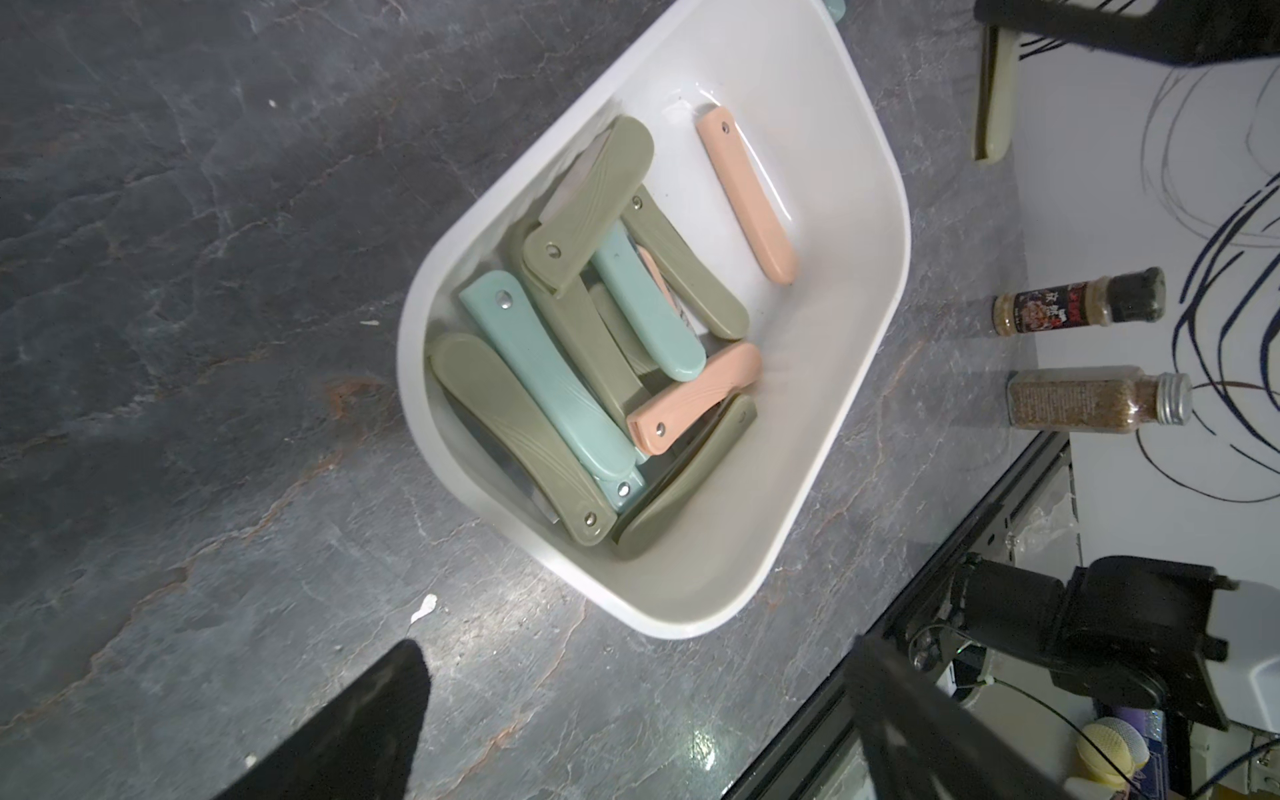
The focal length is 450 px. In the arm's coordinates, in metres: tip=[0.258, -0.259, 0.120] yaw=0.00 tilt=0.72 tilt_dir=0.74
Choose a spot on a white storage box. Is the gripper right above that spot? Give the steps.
White storage box: pixel (757, 57)
Going straight down, the gripper lands at: (488, 530)
Offset right in the picture: about 0.120 m
Offset up in the picture: about 0.210 m
Picture right, in the arm's axes = (cos(yaw), sin(yaw)) = (cos(0.00), sin(0.00)) = (1.000, 0.000)
Picture up, in the arm's axes = (-sin(yaw), cos(yaw)) = (0.000, 1.000)
Move = offset right * picture right + offset up * picture up = 0.120 * (1.000, 0.000) + 0.210 * (0.000, 1.000) = (0.120, 0.210) m
Goal = tip + move = (0.258, -0.259) + (0.120, 0.210) = (0.378, -0.049) m
Length of the move = sqrt(0.120^2 + 0.210^2) = 0.242 m
Lined up (within 0.02 m)? 0.242 >= 0.02, so no
